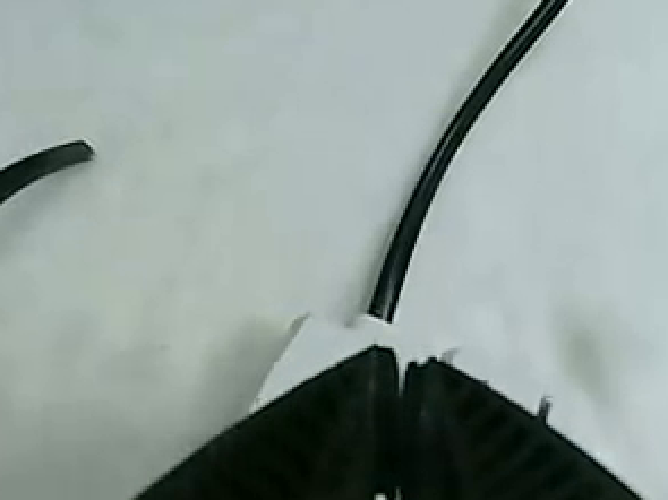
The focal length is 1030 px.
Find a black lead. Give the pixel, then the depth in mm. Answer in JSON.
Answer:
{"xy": [485, 98], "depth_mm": 238}

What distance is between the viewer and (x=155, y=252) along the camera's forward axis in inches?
8.50

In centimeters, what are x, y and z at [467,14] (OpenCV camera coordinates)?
(3.3, -5.9, 25.3)

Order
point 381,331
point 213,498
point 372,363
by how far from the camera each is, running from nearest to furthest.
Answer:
point 213,498 < point 372,363 < point 381,331

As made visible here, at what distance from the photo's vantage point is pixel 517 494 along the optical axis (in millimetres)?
108

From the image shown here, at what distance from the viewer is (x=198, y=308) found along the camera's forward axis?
0.210 meters

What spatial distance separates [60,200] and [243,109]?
45 millimetres

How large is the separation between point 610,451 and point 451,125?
0.081 metres

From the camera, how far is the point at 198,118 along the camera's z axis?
0.233m

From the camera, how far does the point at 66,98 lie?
0.771 ft

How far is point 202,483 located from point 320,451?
0.014 meters

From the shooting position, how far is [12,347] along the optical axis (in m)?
0.204

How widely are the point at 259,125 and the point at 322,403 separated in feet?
0.388

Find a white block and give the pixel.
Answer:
(306, 360)

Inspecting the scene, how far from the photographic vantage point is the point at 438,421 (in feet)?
0.404

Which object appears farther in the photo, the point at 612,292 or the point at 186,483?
the point at 612,292

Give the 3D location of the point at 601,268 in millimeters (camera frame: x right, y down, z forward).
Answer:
(58, 4, 219)

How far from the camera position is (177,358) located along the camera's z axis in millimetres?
204

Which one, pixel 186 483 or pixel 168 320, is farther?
pixel 168 320
